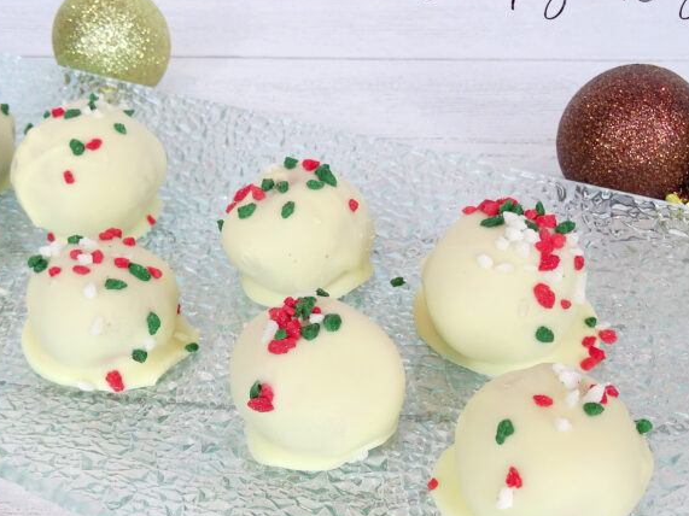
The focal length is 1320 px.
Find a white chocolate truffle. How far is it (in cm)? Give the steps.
Position in the image: (543, 465)
Edge pixels: (439, 508), (647, 423)
Span in pixels = √((647 − 439)² + (508 − 423)²) = 225 px
True span ≈ 4.0 cm
Distance from the camera = focal length × true span ÷ span in pixels = 1320 × 4.0 ÷ 225 = 23.5 cm
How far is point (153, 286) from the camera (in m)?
0.278
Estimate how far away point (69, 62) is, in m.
0.358
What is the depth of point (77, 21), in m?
0.352
